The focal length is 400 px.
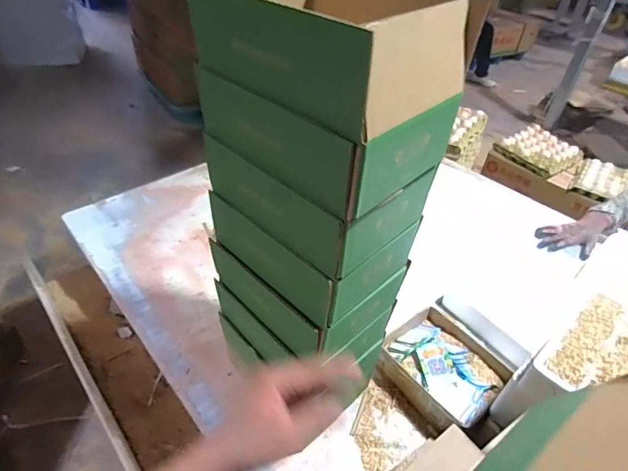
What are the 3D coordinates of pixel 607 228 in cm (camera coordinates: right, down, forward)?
(79.5, -1.9, 109.4)

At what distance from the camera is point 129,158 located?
2.319m

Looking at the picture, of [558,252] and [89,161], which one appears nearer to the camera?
[558,252]

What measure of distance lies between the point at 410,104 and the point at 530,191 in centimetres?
157.6

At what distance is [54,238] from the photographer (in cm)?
207.9

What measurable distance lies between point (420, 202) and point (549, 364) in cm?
30.8

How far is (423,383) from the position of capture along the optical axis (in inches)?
31.26

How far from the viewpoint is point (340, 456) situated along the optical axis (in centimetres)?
74.3

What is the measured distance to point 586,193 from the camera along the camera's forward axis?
1591 mm

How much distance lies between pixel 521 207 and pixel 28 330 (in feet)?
6.483

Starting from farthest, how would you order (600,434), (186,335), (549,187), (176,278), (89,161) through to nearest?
(89,161) → (549,187) → (176,278) → (186,335) → (600,434)

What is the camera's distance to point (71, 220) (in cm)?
116.5

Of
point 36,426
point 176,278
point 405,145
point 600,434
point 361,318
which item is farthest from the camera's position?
point 36,426

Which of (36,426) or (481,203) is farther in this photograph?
(36,426)

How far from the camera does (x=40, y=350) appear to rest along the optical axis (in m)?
1.658

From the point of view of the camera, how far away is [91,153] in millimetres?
2232

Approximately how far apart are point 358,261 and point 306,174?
0.121m

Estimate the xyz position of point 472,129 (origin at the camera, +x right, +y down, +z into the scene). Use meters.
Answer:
(0.647, -0.433, 1.637)

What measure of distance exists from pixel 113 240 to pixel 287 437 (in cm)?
95.1

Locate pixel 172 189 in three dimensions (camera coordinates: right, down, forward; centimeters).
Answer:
(-45.8, -14.8, 128.7)

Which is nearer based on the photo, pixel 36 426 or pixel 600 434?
pixel 600 434

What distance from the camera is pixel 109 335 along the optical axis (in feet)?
3.430

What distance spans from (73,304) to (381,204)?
106.9cm
